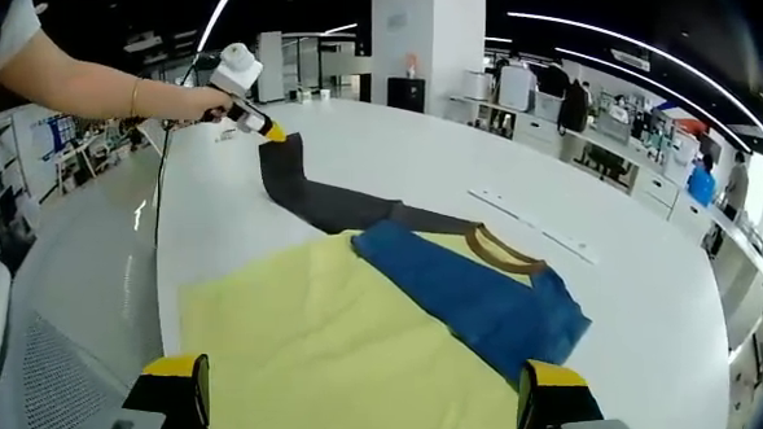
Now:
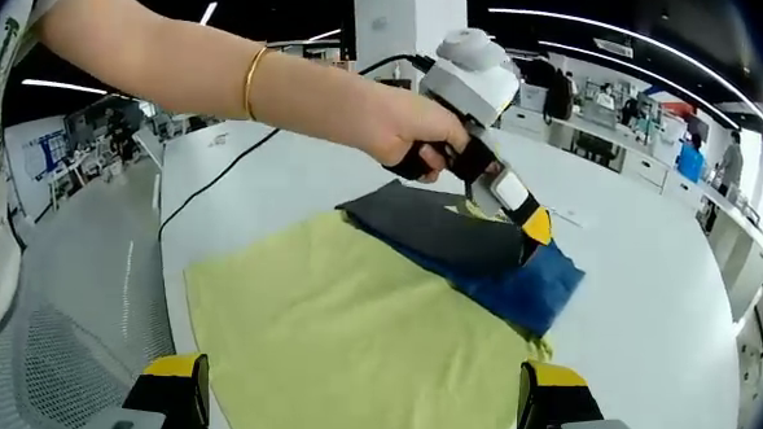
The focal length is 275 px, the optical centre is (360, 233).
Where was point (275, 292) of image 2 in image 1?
[269, 326]
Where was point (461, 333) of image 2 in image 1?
[457, 387]
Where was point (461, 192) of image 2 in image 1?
[470, 218]
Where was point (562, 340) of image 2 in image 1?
hidden
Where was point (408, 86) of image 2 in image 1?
[422, 87]
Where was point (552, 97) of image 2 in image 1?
[567, 108]
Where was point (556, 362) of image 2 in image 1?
hidden
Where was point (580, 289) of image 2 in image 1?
[584, 341]
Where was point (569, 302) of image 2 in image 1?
[571, 356]
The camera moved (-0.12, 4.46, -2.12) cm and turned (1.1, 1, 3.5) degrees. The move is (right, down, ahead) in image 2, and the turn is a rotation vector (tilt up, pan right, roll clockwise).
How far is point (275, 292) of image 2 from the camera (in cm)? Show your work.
Match in image 1: (269, 326)
Lens distortion: too large to triangulate
Depth: about 28.1 cm
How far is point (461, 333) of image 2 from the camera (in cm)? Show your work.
Match in image 1: (457, 387)
Lens distortion: too large to triangulate
Depth: about 22.5 cm
